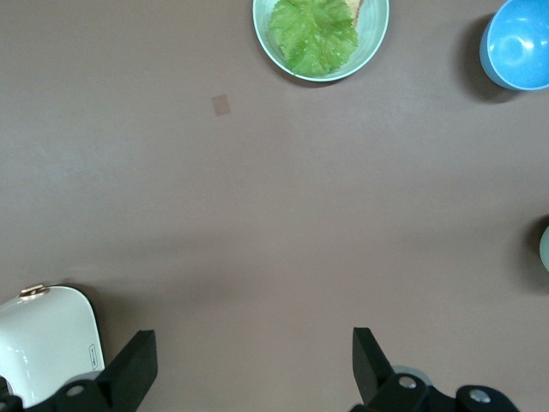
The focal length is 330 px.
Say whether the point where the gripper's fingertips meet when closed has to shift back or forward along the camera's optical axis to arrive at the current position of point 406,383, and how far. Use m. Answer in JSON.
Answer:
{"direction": "back", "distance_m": 0.062}

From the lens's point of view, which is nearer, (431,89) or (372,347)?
(372,347)

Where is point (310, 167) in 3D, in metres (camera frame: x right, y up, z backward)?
(0.053, 0.067, -0.533)

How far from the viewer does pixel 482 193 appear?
540 mm

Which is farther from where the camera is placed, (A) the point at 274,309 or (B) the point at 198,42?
(A) the point at 274,309

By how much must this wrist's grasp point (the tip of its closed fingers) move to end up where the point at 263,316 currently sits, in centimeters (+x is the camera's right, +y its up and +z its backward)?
(-1.3, -11.9, -40.2)

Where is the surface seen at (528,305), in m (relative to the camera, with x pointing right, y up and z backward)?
(0.433, -0.166, -0.567)

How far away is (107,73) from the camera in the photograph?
0.511 metres

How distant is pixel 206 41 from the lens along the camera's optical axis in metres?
0.506

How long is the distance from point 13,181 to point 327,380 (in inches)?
24.55

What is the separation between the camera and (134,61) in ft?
1.669

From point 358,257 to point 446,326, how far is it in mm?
200

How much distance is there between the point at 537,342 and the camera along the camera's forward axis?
0.576 meters

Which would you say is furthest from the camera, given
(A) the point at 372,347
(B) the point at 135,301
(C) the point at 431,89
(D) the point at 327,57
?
(B) the point at 135,301

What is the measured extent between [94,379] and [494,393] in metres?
0.126

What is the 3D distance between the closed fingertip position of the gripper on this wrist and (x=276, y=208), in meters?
0.382

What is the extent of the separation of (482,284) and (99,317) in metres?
0.656

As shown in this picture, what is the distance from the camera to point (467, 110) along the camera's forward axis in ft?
1.714

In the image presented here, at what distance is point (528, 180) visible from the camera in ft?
1.763

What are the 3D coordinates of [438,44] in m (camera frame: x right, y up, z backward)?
(0.250, 0.256, -0.509)

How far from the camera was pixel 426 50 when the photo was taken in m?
0.510

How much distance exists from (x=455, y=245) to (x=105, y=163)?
0.590 meters

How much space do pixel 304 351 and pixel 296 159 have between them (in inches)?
13.00

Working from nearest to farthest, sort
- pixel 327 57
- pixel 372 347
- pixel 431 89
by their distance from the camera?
pixel 372 347, pixel 327 57, pixel 431 89

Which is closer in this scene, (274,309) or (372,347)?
(372,347)

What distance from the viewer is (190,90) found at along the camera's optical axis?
515 mm

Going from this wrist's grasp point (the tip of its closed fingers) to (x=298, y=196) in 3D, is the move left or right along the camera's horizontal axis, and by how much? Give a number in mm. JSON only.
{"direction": "right", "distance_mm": 45}
